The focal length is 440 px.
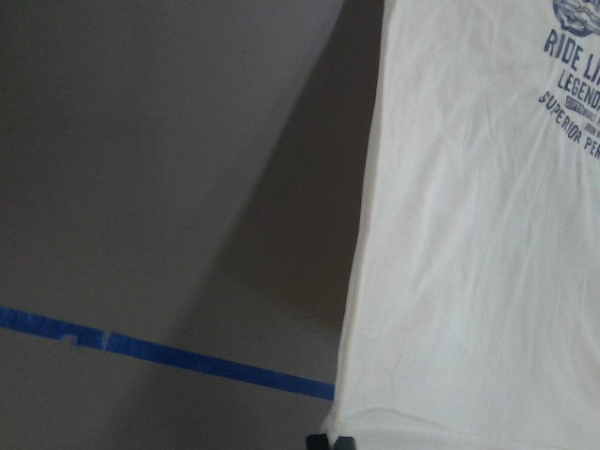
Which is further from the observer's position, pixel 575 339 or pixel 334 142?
pixel 575 339

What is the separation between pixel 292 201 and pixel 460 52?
14.1cm

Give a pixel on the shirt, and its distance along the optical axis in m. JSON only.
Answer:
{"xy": [469, 280], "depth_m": 0.273}

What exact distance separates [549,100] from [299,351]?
9.37 inches

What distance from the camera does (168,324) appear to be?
0.762 ft

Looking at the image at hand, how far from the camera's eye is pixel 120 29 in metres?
0.205

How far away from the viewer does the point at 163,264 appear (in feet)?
0.742

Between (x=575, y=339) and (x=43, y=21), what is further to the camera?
(x=575, y=339)

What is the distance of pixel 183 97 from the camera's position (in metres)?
0.219

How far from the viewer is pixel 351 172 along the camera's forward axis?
0.834 feet

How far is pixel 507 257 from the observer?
0.962 ft

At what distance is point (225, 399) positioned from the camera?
9.64 inches

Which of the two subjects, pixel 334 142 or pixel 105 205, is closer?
pixel 105 205

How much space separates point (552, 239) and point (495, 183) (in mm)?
69

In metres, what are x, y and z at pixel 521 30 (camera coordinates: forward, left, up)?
(0.282, -0.144, 0.128)

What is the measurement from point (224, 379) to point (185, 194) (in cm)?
10.4

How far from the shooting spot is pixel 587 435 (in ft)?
1.032

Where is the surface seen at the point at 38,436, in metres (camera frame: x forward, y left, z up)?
(0.217, 0.131, -0.105)
